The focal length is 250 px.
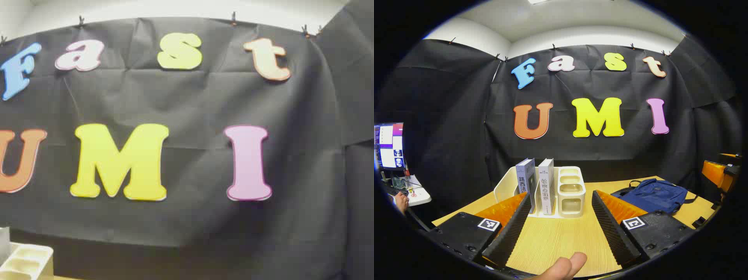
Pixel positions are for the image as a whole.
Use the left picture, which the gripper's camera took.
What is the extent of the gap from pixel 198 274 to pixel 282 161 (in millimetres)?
547

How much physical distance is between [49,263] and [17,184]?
19.64 inches

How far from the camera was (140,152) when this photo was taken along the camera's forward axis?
85.1 cm

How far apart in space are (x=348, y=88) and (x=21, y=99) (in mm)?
1366

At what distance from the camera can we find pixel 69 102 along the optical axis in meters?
0.928

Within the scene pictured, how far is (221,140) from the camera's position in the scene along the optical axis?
873 millimetres

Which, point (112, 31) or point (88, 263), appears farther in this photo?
point (112, 31)

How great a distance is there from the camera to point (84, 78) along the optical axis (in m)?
0.968

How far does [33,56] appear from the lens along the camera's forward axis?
39.66 inches

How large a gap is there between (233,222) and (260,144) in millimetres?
319

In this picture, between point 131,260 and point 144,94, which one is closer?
point 131,260

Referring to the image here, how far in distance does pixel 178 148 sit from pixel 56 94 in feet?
1.943

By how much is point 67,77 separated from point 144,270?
0.944 m

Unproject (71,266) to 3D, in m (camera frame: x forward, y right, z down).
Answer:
(0.688, -0.408, 0.489)

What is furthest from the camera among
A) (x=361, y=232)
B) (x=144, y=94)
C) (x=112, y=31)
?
(x=112, y=31)

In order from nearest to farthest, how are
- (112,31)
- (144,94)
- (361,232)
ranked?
1. (361,232)
2. (144,94)
3. (112,31)

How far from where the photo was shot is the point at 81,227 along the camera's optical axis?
738 millimetres

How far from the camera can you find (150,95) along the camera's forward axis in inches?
37.45

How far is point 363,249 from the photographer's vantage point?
61.5cm

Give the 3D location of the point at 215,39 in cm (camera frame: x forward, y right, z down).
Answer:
(109.9, 14.2, -56.4)

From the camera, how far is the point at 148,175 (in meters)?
0.820

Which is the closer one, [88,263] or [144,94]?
[88,263]

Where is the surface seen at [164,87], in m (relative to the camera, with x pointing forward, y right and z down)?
(0.967, -0.084, -0.242)
